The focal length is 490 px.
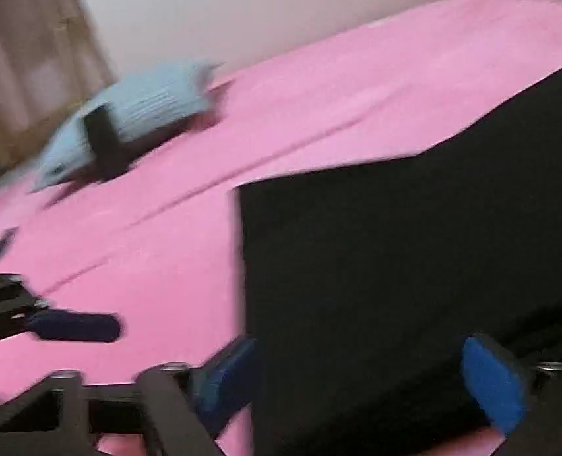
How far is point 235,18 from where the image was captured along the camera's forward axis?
1.366 m

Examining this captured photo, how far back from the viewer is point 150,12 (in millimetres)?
1330

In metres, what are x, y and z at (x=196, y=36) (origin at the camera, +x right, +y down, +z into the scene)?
(-0.264, -0.565, 1.378)

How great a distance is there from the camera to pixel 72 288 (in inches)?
21.60

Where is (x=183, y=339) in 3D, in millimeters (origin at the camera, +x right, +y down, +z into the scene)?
(-76, 85, 369)

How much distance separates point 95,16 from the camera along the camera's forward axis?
1.317 meters

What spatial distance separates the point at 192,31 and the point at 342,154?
3.343 feet

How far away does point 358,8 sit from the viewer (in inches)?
54.23

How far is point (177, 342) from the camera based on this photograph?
1.204 feet

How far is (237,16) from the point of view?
1364mm

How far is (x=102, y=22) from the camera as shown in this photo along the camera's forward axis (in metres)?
1.328

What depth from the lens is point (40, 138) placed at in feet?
6.533

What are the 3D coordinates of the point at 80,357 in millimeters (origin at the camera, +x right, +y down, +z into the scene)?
(-180, 114, 402)
